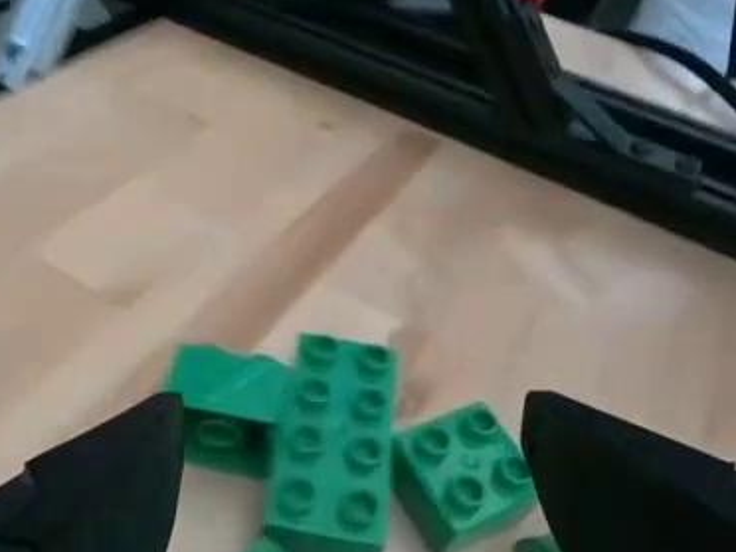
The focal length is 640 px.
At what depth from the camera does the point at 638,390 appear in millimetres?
233

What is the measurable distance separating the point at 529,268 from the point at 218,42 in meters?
0.217

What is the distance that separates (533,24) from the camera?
288 mm

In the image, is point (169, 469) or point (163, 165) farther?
point (163, 165)

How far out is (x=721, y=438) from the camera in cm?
22.5

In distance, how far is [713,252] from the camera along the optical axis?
0.302 meters

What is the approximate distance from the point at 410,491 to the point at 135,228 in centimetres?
14.4

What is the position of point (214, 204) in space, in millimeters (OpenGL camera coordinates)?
(-64, 29, -260)

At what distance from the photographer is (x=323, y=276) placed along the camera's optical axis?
0.243m

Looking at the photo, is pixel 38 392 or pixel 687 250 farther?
pixel 687 250

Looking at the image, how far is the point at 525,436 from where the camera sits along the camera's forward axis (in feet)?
0.355

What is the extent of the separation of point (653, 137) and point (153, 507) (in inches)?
12.60

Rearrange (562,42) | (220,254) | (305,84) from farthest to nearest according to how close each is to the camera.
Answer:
1. (562,42)
2. (305,84)
3. (220,254)

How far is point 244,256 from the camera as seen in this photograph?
0.793ft

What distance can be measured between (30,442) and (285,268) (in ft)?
0.356

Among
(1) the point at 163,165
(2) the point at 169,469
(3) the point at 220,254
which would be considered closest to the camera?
(2) the point at 169,469

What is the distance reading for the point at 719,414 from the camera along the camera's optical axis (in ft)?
0.762

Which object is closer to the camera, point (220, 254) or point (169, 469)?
point (169, 469)

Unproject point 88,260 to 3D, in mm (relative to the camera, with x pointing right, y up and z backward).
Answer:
(-103, 6, -225)

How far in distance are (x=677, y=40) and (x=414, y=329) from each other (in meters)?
1.616

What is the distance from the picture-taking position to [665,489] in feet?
0.247

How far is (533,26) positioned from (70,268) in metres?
0.216

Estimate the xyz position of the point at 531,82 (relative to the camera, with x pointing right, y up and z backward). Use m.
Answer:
(0.070, 0.084, -0.293)
